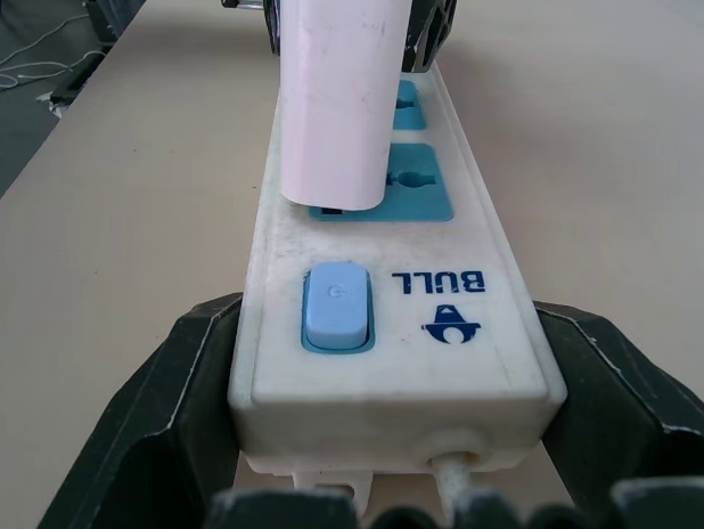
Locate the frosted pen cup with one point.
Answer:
Not found
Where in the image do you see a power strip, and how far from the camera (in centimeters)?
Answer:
x=398, y=325, 8.1 cm
